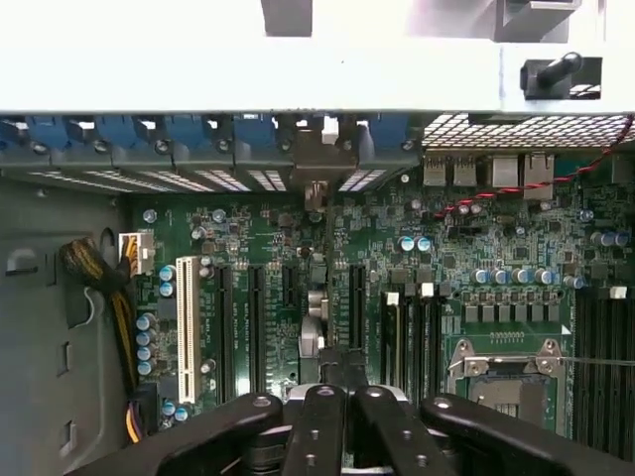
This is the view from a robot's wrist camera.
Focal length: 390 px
- Would the spot at (213, 357) be more than 300 mm from the camera in this shot?
- no
- Camera-to-motherboard at (397, 258) range? A rough figure will do.
- Its depth is about 240 mm.
- What's the camera's distance to the spot at (549, 448)? A rough figure will do.
- Its depth is about 80 mm.
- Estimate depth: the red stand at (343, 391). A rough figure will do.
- I don't see the red stand anywhere in the frame.
